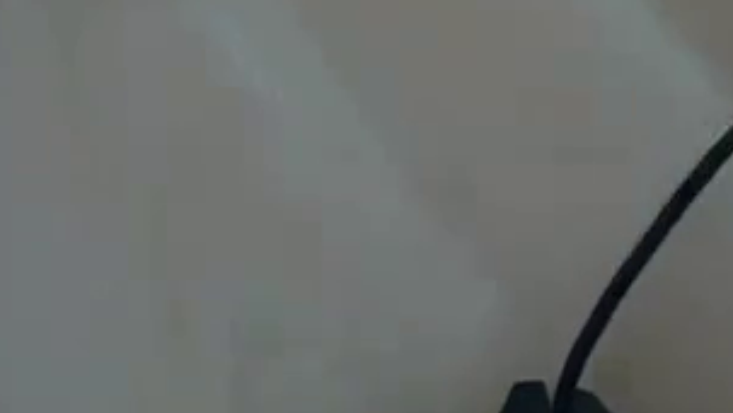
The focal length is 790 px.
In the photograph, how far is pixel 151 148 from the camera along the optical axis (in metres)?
0.122

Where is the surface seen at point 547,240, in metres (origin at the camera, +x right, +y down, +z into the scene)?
(0.024, 0.005, 0.104)

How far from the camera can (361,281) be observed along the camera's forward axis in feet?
0.361

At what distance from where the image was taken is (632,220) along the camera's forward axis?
101mm

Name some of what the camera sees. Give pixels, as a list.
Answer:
- black cord (572, 368)

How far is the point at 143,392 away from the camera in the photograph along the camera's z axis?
0.383 ft

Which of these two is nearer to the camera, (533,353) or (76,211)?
(533,353)

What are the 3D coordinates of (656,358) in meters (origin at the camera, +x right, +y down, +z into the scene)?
(0.038, 0.020, 0.097)

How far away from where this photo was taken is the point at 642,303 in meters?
0.099

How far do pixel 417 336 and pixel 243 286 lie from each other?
2.6 cm

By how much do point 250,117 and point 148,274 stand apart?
0.089 ft

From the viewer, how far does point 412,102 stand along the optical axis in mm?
112

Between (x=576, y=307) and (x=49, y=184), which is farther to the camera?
(x=49, y=184)

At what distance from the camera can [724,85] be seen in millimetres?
100

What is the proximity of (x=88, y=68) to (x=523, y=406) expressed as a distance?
0.082 metres

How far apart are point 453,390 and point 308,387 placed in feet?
0.067

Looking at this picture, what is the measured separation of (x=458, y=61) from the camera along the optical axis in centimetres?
11.1

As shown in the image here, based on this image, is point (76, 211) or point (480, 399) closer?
point (480, 399)
